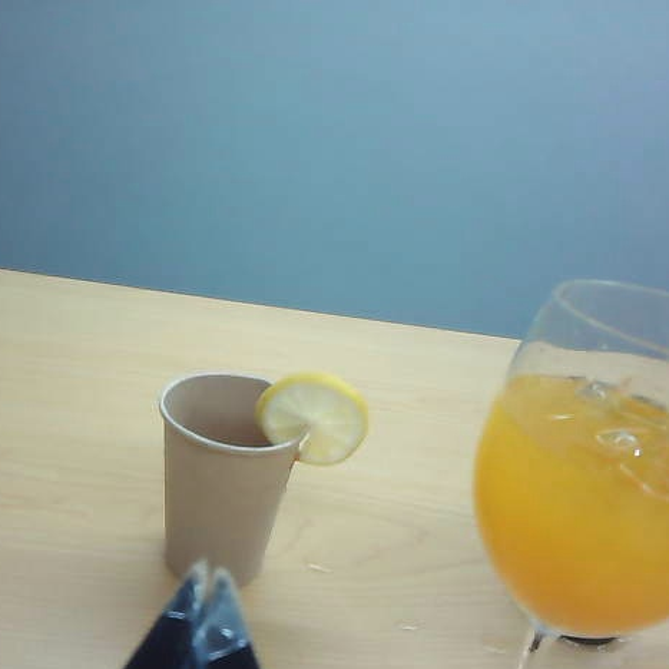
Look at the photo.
[INFO] the lemon slice aperture needed: 3.5cm
[INFO] the lemon slice tip-to-tip length: 5.3cm
[INFO] distance the goblet at pixel (598, 489) to the lemon slice at pixel (314, 416): 15.4cm
[INFO] farther from viewpoint the goblet vs the lemon slice: The lemon slice
